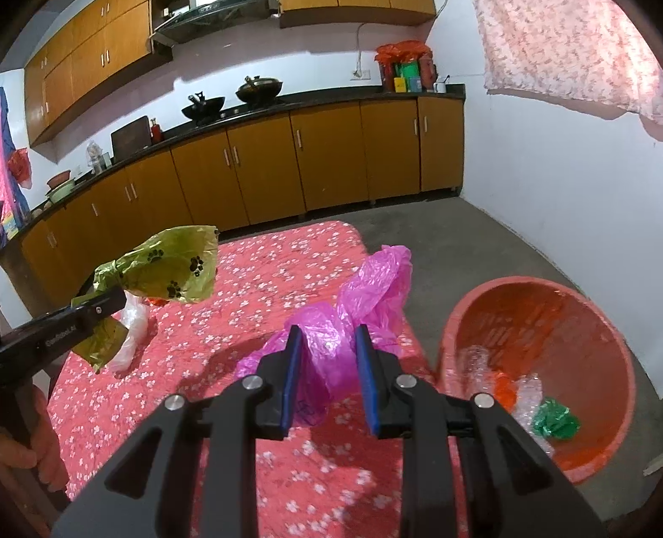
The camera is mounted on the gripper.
How far does the camera sit from the spot at pixel x=199, y=273 in centimeters? Format: JSON -> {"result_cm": 19.6}
Could you estimate how far the spot at pixel x=543, y=291 is from the camera in centimeters? Format: JSON -> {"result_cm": 27.8}
Which of the two, the spot at pixel x=309, y=189 or the spot at pixel x=405, y=408, is further from the camera? Format: JSON -> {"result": "spot at pixel x=309, y=189"}
Please tell me the depth of the spot at pixel x=443, y=166 as seen from the camera. In centimeters, please. Format: JSON -> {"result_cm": 160.8}
Okay, the spot at pixel x=274, y=100 versus the spot at pixel x=236, y=410: which one's closer to the camera? Format: JSON -> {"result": "spot at pixel x=236, y=410"}
So how far is the spot at pixel x=199, y=273 from the spot at pixel x=443, y=166 in centimeters? Format: JSON -> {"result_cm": 182.5}
